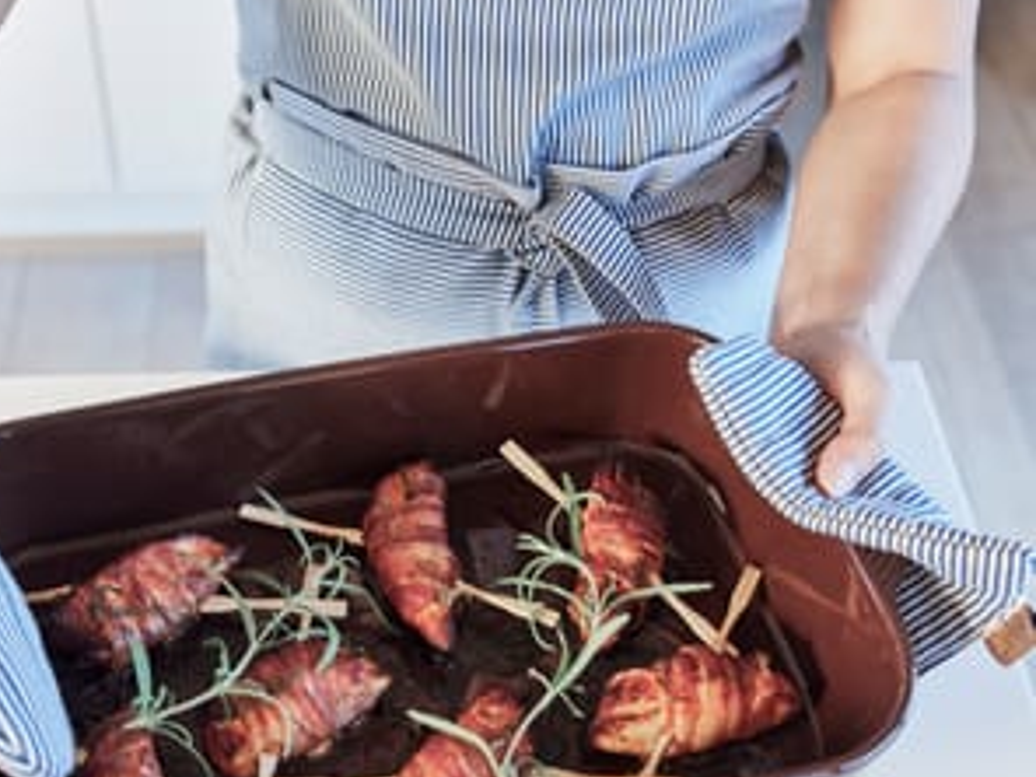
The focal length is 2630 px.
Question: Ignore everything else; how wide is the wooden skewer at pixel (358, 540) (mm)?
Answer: 4mm or so.

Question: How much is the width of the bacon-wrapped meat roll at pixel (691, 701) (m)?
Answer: 0.041m wide.

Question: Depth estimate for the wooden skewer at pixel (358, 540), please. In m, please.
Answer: The depth is 1.039m.

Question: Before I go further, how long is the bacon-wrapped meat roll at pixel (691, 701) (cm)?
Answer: Roughly 7.5cm.

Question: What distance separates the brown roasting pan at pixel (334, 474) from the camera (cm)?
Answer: About 106.1cm from the camera.

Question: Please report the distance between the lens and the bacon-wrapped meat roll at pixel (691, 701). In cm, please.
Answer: Roughly 96.7cm.

